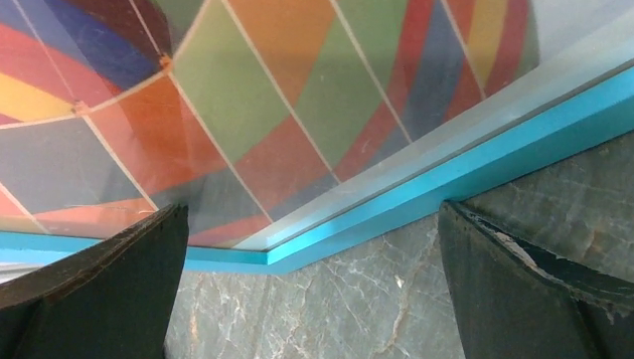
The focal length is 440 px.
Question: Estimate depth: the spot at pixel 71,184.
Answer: About 0.127m

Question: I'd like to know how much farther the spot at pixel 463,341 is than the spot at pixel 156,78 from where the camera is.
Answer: About 0.031m

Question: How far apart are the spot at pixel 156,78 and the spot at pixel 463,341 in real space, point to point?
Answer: About 0.109m

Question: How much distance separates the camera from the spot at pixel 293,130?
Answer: About 0.118m

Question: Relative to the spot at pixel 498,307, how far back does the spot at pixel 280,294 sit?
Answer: About 0.145m

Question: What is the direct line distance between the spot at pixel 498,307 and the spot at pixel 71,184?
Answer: About 0.120m

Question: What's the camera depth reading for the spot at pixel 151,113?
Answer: About 0.106m

